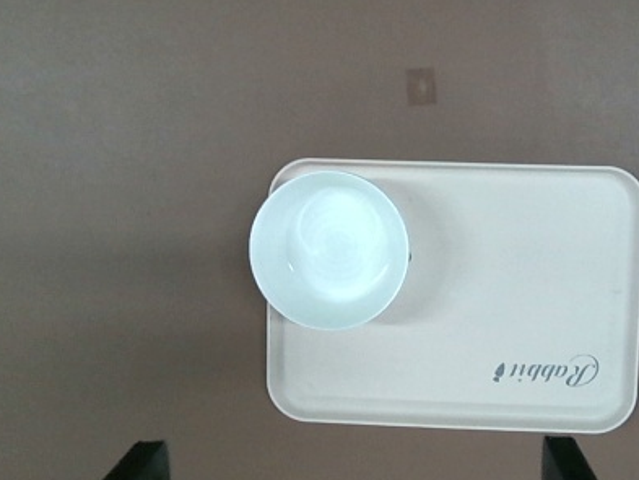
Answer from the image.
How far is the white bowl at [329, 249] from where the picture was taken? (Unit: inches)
20.1 in
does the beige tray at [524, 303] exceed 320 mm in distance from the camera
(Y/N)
Y
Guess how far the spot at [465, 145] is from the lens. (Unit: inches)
19.6 in
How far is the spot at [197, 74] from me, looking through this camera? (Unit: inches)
20.8 in
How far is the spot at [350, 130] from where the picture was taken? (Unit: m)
0.513 m
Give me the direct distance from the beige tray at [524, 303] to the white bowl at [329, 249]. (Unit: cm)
16.6 cm
